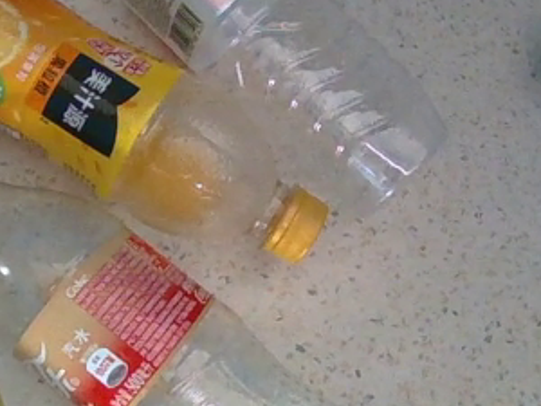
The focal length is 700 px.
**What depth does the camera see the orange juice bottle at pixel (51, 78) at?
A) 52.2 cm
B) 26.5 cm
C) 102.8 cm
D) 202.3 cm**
B

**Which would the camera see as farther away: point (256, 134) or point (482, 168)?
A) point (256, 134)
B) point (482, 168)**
B

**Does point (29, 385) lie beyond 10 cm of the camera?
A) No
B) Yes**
B

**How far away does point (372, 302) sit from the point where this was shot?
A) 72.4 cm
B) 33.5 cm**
B

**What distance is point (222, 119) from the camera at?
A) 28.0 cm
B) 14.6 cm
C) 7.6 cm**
A

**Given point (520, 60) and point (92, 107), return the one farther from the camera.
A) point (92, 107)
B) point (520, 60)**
B

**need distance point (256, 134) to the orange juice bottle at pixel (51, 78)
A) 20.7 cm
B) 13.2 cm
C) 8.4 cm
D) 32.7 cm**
C

